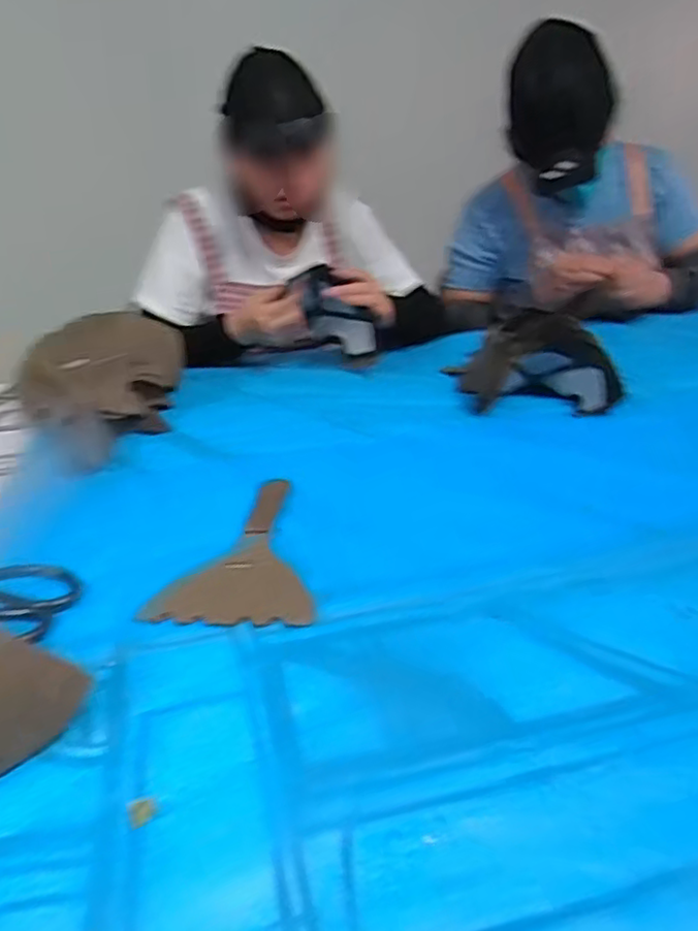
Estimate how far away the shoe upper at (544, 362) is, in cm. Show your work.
Edges: (443, 371), (620, 377)
Physical span ≈ 18.6 cm
Apparent span = √((620 - 443)² + (377 - 371)²) = 177 px
Focal length ≈ 680 px
Distance from the camera = focal length · physical span / apparent span = 680 · 18.6 / 177 = 71.5 cm
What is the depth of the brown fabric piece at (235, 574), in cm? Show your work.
Edges: (135, 616), (316, 614)
Physical span ≈ 14.3 cm
Apparent span = √((316 - 135)² + (616 - 614)²) = 181 px
Distance from the camera = focal length · physical span / apparent span = 680 · 14.3 / 181 = 53.7 cm
